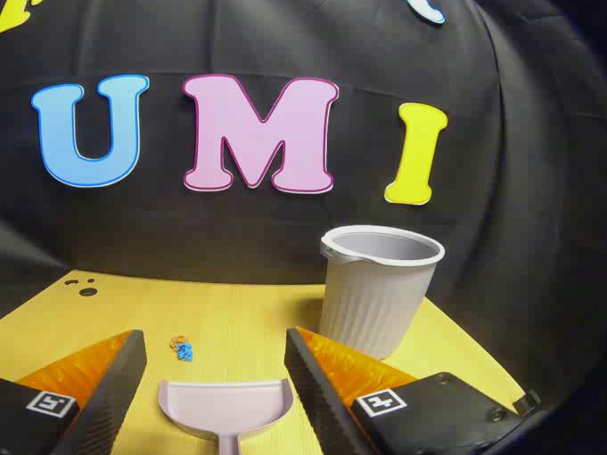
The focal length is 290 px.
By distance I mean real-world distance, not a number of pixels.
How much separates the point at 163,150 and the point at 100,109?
205mm

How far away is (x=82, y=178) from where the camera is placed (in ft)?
1.745

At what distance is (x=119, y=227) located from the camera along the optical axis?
2.046 feet

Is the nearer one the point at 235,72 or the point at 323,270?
the point at 235,72

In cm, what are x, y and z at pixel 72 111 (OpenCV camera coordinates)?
(-53.1, -32.2, 46.1)

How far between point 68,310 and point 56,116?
1.832ft

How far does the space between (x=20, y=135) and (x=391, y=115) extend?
1.006 meters

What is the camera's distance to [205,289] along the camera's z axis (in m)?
0.724

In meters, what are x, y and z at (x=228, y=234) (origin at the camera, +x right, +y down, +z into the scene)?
(-0.189, 0.022, 0.708)

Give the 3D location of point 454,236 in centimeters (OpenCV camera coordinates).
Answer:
(52.6, 4.1, 88.1)

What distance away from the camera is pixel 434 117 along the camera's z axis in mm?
718

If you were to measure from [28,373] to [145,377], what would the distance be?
0.236m

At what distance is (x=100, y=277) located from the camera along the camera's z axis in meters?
0.661

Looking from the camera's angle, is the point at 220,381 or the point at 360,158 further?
the point at 360,158

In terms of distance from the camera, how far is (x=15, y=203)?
18.98 inches

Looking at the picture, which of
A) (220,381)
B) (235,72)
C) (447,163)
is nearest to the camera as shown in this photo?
(220,381)

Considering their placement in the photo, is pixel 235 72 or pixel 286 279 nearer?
pixel 235 72

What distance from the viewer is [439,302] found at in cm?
97.4

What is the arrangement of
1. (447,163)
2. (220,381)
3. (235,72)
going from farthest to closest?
(447,163)
(235,72)
(220,381)

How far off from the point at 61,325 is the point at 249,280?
50.9 cm

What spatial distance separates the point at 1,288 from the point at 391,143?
1.252 metres

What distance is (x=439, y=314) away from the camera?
707 millimetres

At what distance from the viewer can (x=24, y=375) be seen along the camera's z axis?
0.824ft
